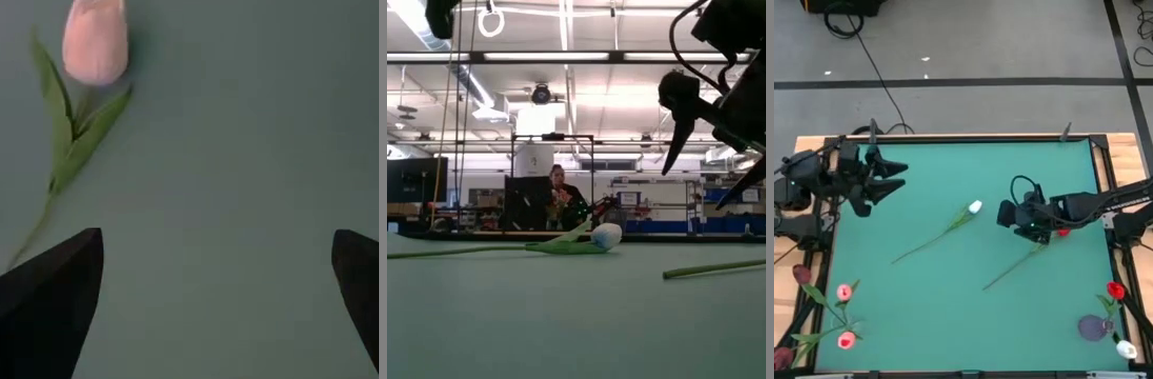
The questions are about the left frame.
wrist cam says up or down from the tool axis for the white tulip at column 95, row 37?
Camera frame says up.
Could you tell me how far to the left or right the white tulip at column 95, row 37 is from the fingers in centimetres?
5.4 cm left.
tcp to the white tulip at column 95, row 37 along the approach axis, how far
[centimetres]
It's 9.6 cm.
